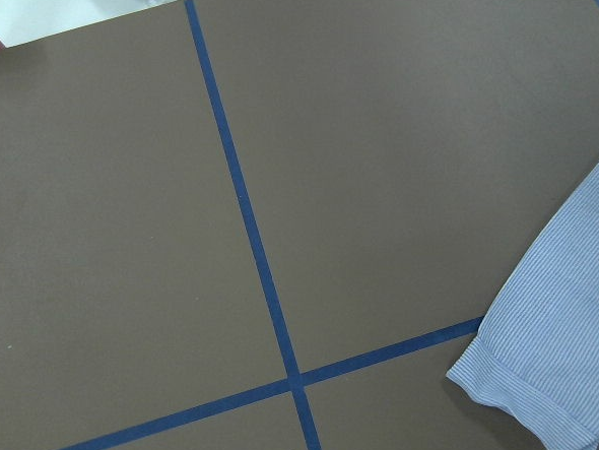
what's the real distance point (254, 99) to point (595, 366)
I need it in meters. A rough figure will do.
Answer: around 0.36 m
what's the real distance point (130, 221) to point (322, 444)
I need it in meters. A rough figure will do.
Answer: around 0.24 m
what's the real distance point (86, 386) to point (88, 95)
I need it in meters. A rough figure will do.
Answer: around 0.27 m
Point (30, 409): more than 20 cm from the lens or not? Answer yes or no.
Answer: yes
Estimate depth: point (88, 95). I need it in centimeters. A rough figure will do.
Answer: around 46 cm
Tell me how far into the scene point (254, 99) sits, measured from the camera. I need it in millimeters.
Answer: around 453 mm
